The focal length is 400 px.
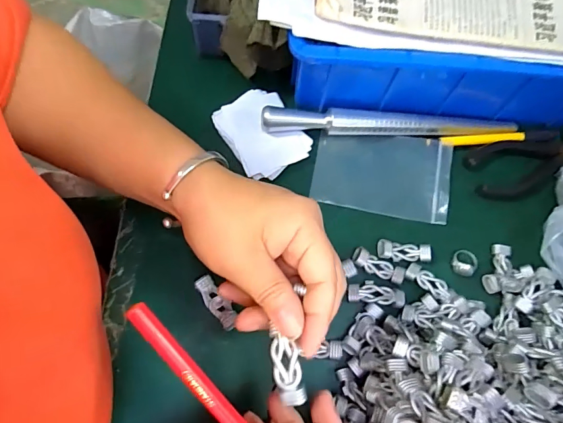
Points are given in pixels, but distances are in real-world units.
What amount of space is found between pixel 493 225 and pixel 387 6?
203mm

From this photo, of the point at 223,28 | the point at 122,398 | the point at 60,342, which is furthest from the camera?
the point at 223,28

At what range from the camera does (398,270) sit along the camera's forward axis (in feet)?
1.08

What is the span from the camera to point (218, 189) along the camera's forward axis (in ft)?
0.73

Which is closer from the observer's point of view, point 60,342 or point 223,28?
point 60,342

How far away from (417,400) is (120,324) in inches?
8.68

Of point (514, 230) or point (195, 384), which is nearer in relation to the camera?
point (195, 384)

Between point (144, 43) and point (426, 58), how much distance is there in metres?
0.42

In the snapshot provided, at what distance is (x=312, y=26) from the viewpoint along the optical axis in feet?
1.02

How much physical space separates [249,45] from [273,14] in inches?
1.56

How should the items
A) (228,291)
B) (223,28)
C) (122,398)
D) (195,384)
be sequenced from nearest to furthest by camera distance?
(195,384) < (228,291) < (122,398) < (223,28)

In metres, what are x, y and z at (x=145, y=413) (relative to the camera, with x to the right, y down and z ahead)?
(-0.102, 0.150, 0.287)

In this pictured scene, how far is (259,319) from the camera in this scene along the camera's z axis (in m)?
0.22

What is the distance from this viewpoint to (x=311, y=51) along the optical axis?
30.9 cm

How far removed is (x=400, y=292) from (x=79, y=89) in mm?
274

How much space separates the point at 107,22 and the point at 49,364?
503 mm

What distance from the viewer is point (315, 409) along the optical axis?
0.722 ft

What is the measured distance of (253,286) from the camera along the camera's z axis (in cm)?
21.4

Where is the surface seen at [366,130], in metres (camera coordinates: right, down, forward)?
(0.076, -0.071, 0.365)

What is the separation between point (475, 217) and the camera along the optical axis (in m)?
0.36

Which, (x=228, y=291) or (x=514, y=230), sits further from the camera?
(x=514, y=230)

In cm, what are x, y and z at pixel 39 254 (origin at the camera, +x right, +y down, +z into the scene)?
(-12.0, 2.2, 19.4)

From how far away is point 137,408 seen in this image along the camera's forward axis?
28.7 cm
